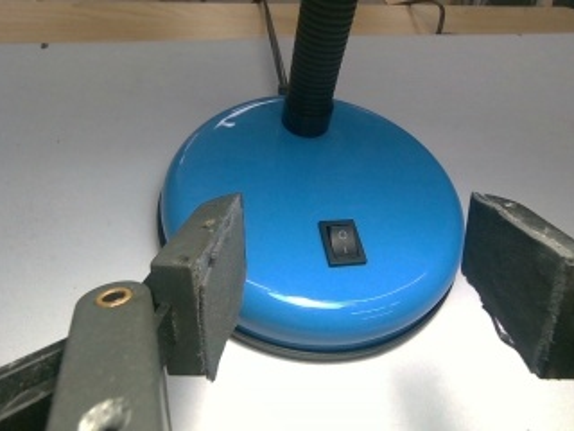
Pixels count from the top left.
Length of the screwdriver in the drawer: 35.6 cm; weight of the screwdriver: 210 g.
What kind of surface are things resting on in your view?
They are resting on a smooth, light grey surface.

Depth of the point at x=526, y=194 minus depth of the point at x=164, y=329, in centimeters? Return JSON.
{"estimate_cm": 15.1}

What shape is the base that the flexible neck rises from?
The base is round, like a shallow dome.

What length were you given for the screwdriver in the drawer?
35.6 cm

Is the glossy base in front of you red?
No, it's blue.

